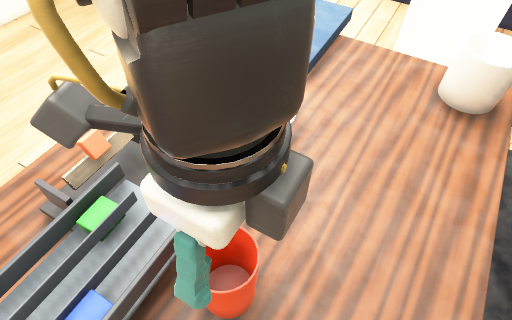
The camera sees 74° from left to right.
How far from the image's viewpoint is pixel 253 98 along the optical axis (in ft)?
0.366

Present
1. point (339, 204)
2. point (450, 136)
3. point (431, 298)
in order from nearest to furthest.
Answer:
point (431, 298)
point (339, 204)
point (450, 136)

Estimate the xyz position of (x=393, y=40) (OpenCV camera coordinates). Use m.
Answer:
(0.838, -0.728, 2.075)

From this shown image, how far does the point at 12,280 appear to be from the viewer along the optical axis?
0.335m

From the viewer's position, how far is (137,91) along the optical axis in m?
0.101

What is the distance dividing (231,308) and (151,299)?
0.106 meters

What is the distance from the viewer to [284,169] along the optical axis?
0.501ft

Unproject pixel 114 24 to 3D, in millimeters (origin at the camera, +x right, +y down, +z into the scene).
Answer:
(-35, -33, 84)

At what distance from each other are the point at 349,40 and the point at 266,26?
2.278ft

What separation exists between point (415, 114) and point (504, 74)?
133mm

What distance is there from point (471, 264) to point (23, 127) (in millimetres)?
1815

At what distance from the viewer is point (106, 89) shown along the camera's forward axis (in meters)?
0.112

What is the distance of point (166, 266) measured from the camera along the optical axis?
0.362m

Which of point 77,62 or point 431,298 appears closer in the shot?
point 77,62

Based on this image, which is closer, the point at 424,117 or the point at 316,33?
the point at 424,117

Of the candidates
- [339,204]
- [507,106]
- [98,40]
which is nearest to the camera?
[339,204]

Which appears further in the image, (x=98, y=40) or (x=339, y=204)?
(x=98, y=40)

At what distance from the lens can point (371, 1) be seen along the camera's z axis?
7.813ft

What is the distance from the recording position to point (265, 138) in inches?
5.60

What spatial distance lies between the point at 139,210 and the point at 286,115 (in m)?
0.325

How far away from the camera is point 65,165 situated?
0.508 m

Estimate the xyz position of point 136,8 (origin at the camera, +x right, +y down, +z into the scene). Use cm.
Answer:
(-2.6, -3.3, 7.4)

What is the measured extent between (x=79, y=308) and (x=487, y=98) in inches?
24.90
